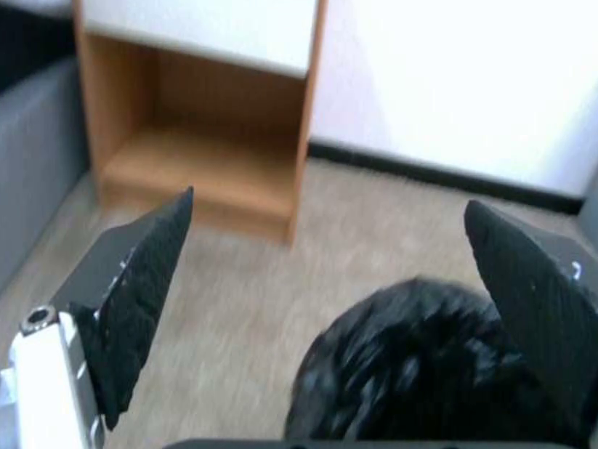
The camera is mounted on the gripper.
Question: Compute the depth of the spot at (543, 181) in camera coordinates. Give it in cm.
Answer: 100.5 cm.

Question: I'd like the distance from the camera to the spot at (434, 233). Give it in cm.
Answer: 86.1 cm.

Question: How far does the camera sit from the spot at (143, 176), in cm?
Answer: 68.9 cm.

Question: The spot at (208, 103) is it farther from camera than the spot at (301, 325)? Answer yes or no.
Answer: Yes.

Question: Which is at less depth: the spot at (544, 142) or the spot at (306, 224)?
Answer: The spot at (306, 224).

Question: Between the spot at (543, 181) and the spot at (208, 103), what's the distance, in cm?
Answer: 94.8 cm.

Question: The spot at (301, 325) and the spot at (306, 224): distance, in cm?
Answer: 22.9 cm.

